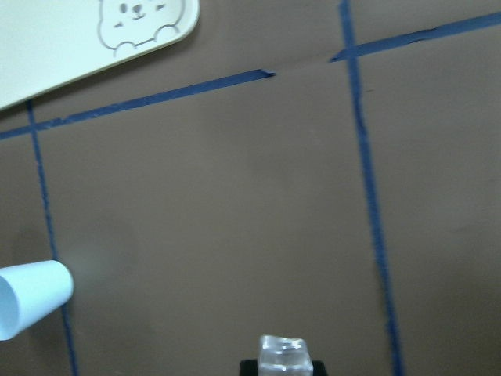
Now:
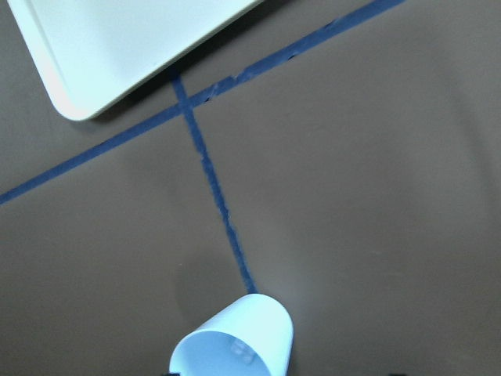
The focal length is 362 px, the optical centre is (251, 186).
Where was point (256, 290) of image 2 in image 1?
[57, 258]
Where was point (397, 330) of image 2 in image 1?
[126, 299]
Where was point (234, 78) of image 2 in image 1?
[62, 120]
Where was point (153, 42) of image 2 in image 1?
[20, 81]
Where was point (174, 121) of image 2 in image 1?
[25, 136]
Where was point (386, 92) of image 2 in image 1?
[139, 153]
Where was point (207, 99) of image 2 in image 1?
[46, 127]
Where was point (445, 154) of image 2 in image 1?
[163, 198]
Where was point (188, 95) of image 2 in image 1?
[35, 122]
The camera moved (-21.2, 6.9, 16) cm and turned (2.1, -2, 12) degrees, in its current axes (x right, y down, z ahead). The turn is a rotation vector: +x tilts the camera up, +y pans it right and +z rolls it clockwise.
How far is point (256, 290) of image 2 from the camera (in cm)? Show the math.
Match in image 1: (57, 258)
Lens distortion: small
Without the rotation = (57, 258) rotated by (-2.1, 2, -12) degrees = (91, 308)
Shift in x = 91 − 256 = -165 px
Pixels from centre = 91 − 251 = -160 px
Depth = (focal length × move right − pixels from centre × move ahead) ÷ shift = (362 × (-21.2) − (-160) × 16) ÷ (-165) = (-7674.4 − (-2560)) ÷ (-165) = -5114.4 ÷ (-165) = 31.0 cm
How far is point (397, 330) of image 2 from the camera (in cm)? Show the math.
Match in image 1: (126, 299)
Lens distortion: small
Without the rotation = (126, 299) rotated by (-2.1, 2, -12) degrees = (166, 335)
Shift in x = 166 − 397 = -231 px
Pixels from centre = 166 − 251 = -85 px
Depth = (focal length × move right − pixels from centre × move ahead) ÷ shift = (362 × (-21.2) − (-85) × 16) ÷ (-231) = (-7674.4 − (-1360)) ÷ (-231) = -6314.4 ÷ (-231) = 27.3 cm
